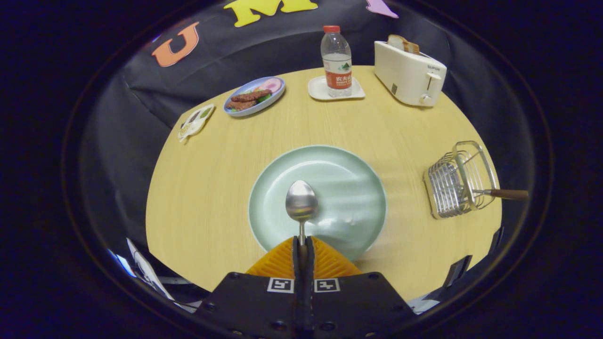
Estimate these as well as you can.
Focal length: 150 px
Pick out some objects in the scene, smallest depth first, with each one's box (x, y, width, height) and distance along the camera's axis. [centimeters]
- light green plate: [249, 145, 138, 115], 20.2 cm
- white square plate: [308, 76, 58, 25], 35.7 cm
- blue oval plate: [223, 76, 62, 41], 41.8 cm

